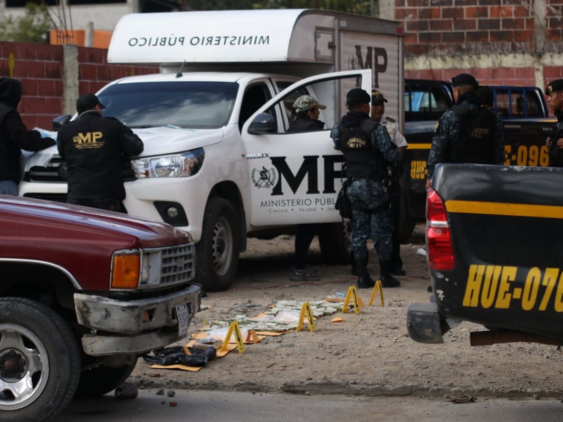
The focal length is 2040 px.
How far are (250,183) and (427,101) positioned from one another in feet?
28.2

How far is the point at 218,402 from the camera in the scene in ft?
39.7

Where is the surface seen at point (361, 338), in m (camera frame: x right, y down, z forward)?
(0.59, 0.94, 15.16)

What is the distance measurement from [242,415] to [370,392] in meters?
1.31

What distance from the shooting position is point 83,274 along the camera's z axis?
408 inches

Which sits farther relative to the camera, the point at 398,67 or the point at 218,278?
the point at 398,67

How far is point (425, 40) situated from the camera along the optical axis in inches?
1469

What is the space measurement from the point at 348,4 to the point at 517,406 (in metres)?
49.1

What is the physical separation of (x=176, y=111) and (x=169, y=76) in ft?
3.71

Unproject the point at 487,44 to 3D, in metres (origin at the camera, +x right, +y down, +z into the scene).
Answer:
(3.70, -3.00, 36.75)

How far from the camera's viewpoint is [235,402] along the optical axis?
1211 cm

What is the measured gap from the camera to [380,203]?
19.2m

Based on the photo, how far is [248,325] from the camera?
15836 millimetres

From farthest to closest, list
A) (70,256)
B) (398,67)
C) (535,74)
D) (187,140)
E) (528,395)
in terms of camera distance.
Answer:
(535,74) > (398,67) > (187,140) > (528,395) > (70,256)

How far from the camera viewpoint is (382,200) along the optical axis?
19.2m

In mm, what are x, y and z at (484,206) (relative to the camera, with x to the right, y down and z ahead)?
(981, -22, 9875)

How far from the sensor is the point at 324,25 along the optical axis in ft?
70.8

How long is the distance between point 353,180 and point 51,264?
29.6 feet

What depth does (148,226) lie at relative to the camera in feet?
37.3

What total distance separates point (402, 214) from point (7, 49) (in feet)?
24.3

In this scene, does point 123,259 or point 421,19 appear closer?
point 123,259

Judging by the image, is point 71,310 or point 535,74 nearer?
point 71,310

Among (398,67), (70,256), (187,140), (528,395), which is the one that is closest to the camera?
(70,256)
